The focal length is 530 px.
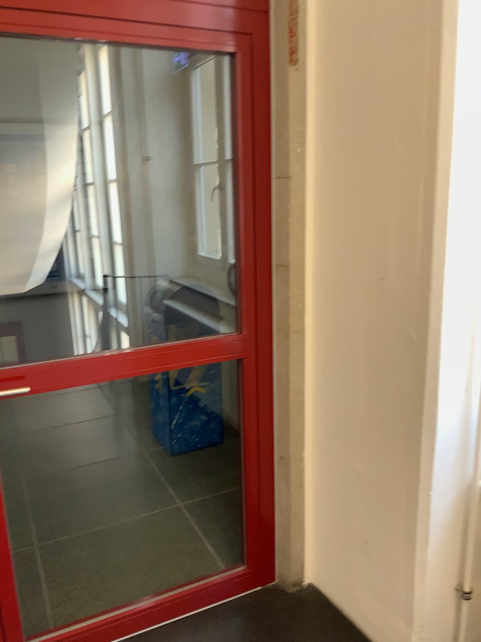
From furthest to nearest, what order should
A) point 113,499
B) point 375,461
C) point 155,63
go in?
point 155,63, point 113,499, point 375,461

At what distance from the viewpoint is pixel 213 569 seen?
2.35 meters

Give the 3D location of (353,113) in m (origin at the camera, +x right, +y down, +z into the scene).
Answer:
(0.36, -0.63, 1.68)

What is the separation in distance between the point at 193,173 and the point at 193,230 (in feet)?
1.47

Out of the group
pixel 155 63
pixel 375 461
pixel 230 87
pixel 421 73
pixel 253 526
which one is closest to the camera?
pixel 421 73

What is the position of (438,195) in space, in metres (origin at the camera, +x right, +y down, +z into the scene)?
(0.53, -0.32, 1.43)

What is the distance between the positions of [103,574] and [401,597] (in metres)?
1.25

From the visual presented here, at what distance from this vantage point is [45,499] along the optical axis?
2855 mm

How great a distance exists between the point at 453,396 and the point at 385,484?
16.5 inches

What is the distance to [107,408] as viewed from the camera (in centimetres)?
407

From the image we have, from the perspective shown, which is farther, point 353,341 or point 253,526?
point 253,526

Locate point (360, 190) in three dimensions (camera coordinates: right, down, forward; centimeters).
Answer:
(39, -39, 170)

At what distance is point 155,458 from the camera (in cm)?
332

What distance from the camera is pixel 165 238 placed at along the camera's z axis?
435cm

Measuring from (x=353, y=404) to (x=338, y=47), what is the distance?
1.18m

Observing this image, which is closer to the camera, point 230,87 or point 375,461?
point 375,461

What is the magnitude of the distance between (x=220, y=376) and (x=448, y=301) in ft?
7.11

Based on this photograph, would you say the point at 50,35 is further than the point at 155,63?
No

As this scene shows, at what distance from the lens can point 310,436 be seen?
2.07 m

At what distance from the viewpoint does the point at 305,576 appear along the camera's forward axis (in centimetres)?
219

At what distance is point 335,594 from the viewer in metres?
2.10

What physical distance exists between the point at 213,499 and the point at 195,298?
3.86 ft

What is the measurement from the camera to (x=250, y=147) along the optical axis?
5.95ft
